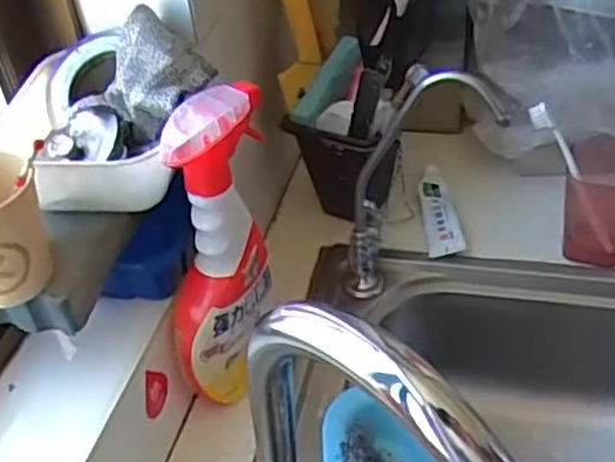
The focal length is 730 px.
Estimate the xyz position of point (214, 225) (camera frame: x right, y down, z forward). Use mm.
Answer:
(-67, -4, 530)

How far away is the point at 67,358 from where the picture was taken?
0.598 meters

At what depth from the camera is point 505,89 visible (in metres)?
0.770

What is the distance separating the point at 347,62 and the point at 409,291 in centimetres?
24.4

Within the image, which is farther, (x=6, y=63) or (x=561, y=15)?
(x=561, y=15)

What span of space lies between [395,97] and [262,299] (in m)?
0.250

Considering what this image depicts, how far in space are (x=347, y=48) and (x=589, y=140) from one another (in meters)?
0.281

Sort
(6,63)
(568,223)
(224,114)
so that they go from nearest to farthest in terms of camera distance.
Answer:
(224,114), (6,63), (568,223)

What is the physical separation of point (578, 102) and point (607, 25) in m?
0.084

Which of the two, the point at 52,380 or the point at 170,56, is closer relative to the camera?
the point at 170,56

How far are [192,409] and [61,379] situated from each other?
0.113 metres

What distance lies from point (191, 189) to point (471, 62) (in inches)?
16.91

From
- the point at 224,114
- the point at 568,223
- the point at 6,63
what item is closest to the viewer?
the point at 224,114

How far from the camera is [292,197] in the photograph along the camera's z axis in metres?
0.836

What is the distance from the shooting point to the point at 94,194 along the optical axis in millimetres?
506

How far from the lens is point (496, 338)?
0.744 m

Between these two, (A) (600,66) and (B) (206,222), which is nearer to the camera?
(B) (206,222)

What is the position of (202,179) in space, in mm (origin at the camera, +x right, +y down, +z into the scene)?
(-73, -36, 510)

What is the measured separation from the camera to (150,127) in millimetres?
540

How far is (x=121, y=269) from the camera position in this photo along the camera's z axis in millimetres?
552

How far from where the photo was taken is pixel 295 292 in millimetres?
859

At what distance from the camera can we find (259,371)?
0.344 meters

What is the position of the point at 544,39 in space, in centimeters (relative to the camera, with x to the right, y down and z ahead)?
(24.1, -19.5, 73.7)
